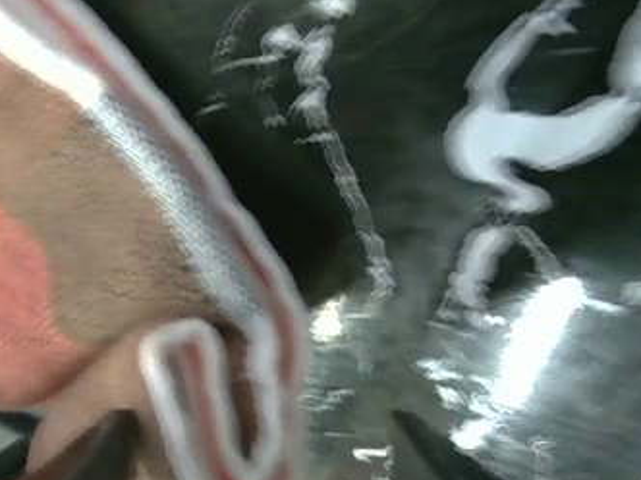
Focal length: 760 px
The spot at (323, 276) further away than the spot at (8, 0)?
yep

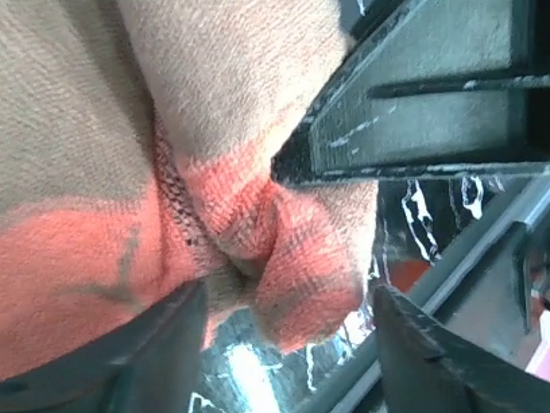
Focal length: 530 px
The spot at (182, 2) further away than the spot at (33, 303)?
nope

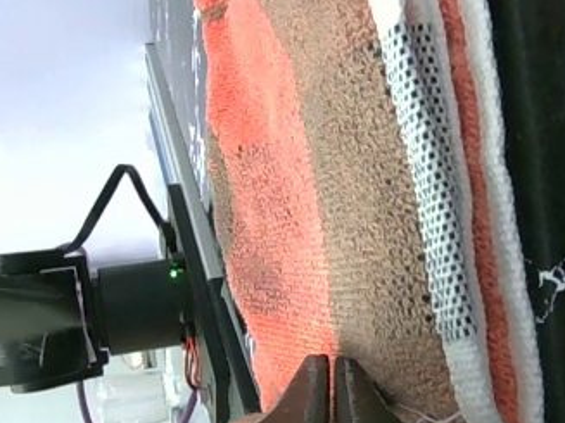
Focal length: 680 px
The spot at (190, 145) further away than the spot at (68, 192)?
nope

